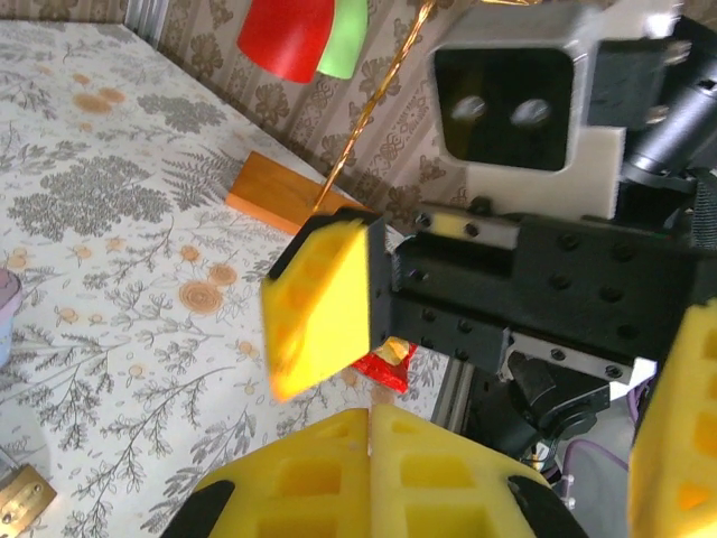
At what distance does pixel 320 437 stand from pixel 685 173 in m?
0.209

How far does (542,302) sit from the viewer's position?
0.154 m

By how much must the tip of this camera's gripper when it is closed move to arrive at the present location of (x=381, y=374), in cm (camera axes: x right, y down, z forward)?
(1.8, 7.3, 35.0)

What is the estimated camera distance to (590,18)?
0.354ft

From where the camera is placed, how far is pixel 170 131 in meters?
0.568

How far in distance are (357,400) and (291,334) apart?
12.01 inches

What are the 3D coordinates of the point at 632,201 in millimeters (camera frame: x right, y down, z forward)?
(124, -31, 199)

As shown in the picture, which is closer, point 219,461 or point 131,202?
point 219,461

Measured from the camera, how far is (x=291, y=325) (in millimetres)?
136

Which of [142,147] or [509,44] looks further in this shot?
[142,147]

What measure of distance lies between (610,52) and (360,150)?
631mm

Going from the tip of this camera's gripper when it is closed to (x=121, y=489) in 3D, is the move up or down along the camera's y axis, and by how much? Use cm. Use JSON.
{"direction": "down", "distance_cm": 10.5}

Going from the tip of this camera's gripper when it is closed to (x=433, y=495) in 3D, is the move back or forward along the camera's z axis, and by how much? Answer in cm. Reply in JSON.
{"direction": "back", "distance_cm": 3.4}

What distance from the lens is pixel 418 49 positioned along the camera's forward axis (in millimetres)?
619

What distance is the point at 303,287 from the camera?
144mm

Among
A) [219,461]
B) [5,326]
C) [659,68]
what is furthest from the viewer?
[219,461]

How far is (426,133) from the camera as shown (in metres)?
0.668

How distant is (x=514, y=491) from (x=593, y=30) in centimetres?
10.8

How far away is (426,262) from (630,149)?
0.329 ft

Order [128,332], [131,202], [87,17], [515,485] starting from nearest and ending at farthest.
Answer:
[515,485], [128,332], [131,202], [87,17]

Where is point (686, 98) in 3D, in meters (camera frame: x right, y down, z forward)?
(0.126, -0.067, 0.168)

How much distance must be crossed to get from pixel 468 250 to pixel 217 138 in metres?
0.535

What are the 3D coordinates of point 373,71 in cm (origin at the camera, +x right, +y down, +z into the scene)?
(1.7, -29.9, 65.6)

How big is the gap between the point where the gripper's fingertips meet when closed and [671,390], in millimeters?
70

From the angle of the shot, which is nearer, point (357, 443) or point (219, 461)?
point (357, 443)

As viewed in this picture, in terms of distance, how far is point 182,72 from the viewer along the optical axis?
0.696m

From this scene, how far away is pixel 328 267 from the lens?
0.482 ft
